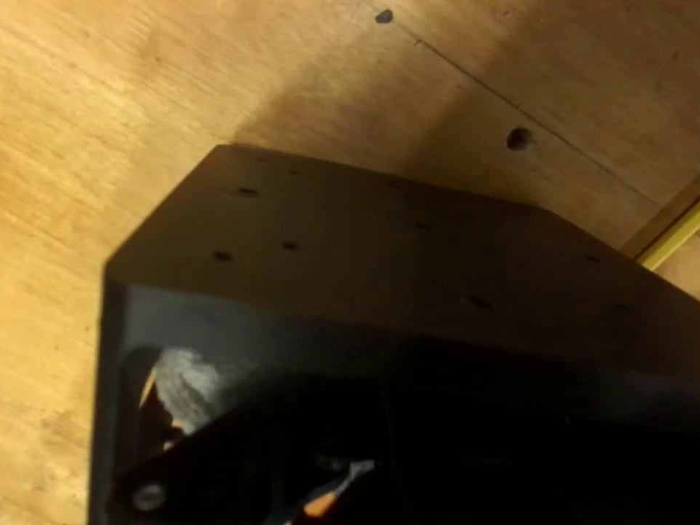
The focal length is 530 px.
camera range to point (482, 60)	21 cm
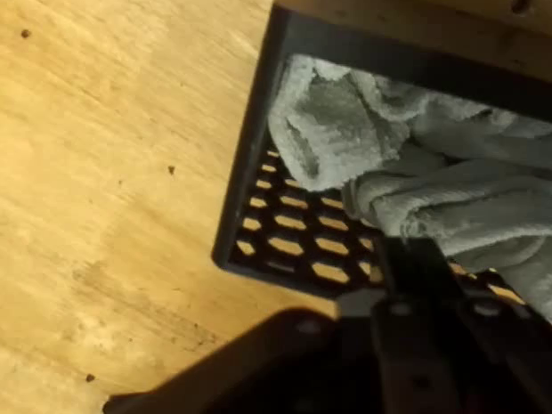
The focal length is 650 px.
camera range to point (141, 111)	32 cm
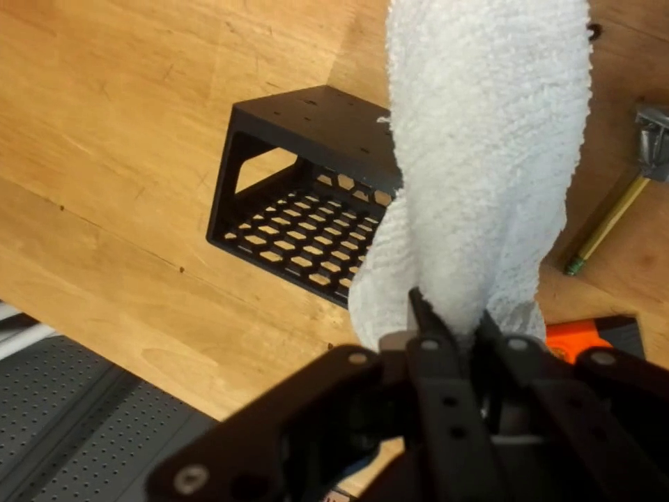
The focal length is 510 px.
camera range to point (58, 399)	110 cm
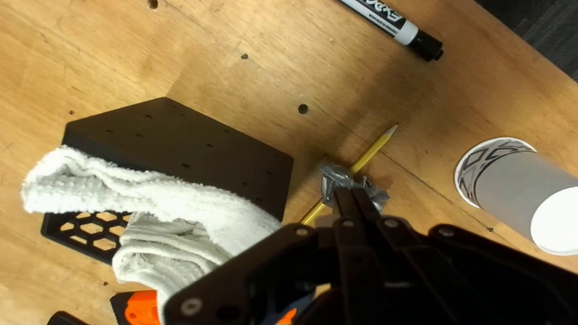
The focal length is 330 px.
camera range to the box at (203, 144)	25 cm
